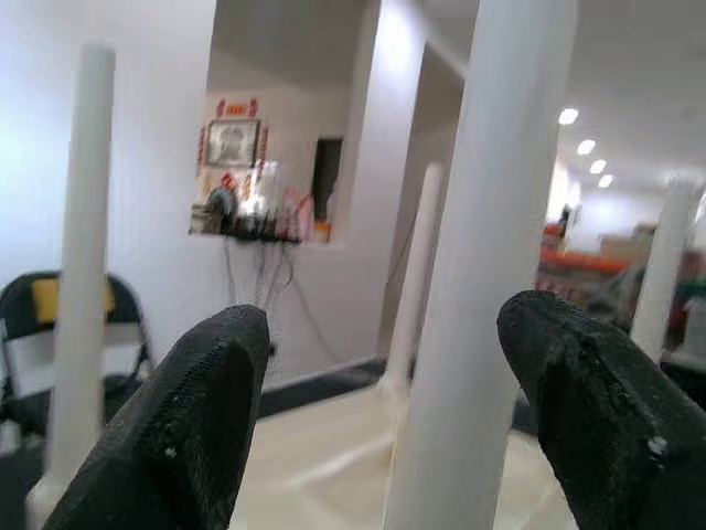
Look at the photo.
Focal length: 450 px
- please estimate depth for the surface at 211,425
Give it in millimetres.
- Approx. 67 millimetres.
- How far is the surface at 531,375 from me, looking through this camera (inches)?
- Approx. 3.3 inches.
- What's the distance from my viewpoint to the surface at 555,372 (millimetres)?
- Approx. 74 millimetres.
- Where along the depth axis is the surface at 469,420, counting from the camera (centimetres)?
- Approx. 11.1 centimetres.
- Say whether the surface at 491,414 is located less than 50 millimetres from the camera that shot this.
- No.
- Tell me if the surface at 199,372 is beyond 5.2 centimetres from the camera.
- Yes.
